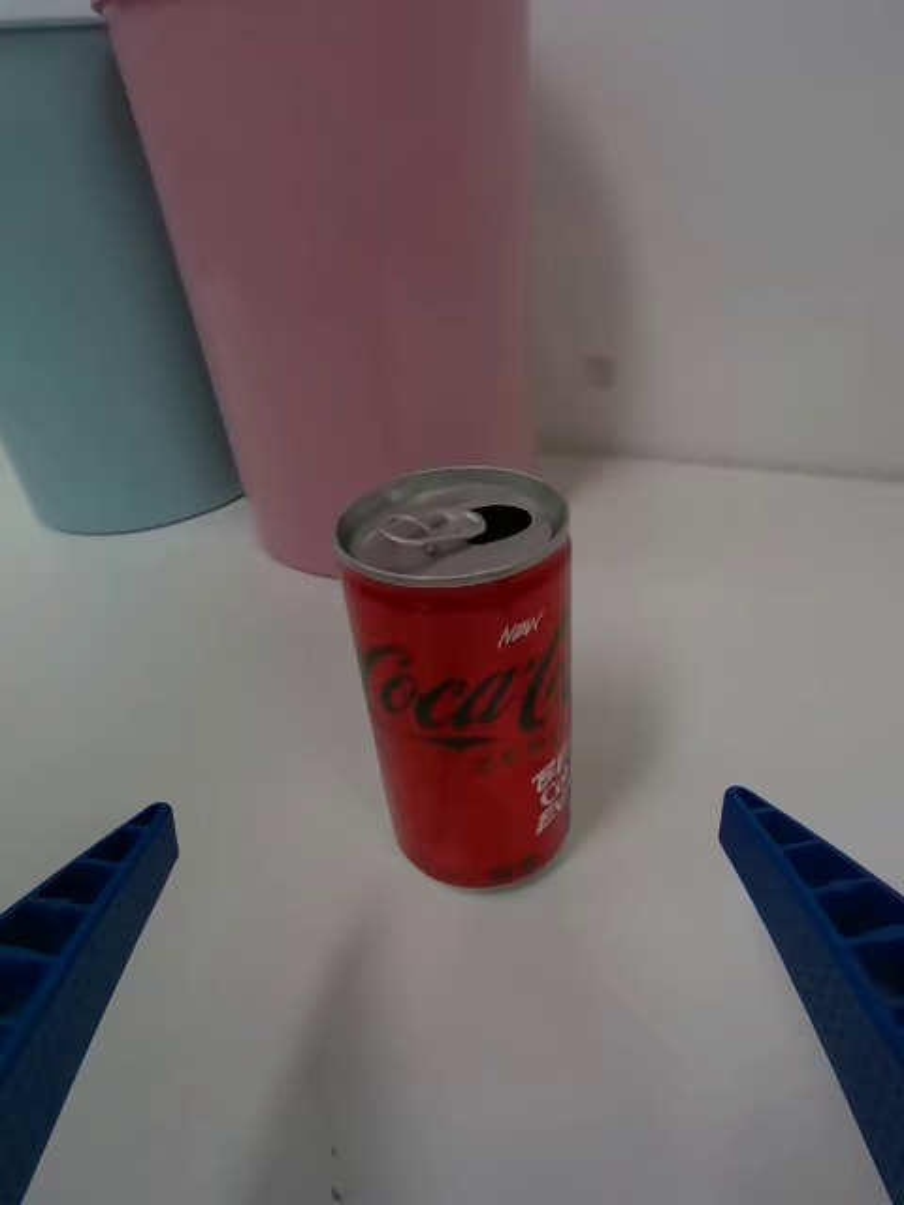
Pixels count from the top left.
The small red aluminum can measures 4.8cm across.
The span of the small red aluminum can along its longest direction is 11.0cm.
Looking through the camera, the small red aluminum can is about 15.5cm away.
Relative to the camera, the pink bin seen at (328,243) sits at a depth of 26.3cm.
